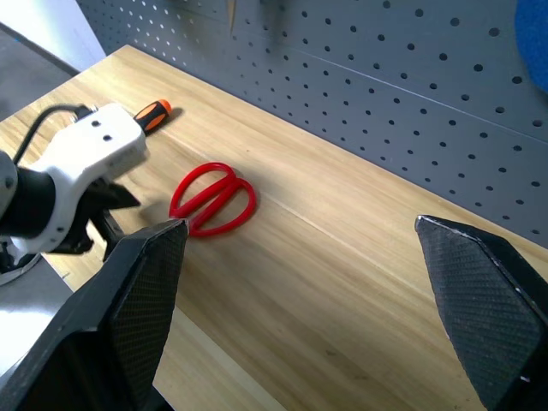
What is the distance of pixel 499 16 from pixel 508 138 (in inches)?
3.71

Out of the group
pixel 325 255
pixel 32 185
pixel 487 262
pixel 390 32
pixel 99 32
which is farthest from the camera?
pixel 99 32

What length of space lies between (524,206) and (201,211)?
0.30 metres

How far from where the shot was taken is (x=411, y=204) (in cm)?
32.4

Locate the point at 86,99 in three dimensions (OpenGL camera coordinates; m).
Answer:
(-0.264, 0.153, -0.494)

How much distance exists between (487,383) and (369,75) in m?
0.29

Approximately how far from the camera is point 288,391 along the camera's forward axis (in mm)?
251

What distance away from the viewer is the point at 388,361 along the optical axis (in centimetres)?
25.5

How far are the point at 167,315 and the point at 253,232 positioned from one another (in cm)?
24.9

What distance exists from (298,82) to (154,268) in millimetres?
349

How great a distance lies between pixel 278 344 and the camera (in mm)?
270

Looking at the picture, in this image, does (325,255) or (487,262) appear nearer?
(487,262)

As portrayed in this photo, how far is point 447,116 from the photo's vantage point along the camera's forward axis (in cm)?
28.5

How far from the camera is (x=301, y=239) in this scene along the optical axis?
0.32m

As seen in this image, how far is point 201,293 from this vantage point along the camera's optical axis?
30.3cm

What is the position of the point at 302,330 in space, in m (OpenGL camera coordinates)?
(0.029, -0.102, -0.274)

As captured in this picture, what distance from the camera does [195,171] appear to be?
382 mm

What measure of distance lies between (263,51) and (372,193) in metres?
0.20

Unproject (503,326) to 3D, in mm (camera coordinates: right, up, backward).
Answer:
(47, -24, -66)

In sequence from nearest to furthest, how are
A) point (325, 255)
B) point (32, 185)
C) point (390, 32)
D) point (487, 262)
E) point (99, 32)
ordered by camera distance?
point (487, 262) < point (32, 185) < point (390, 32) < point (325, 255) < point (99, 32)

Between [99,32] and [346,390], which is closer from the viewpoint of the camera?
[346,390]

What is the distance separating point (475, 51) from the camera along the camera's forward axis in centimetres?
23.0

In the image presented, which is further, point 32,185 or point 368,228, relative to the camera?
point 368,228
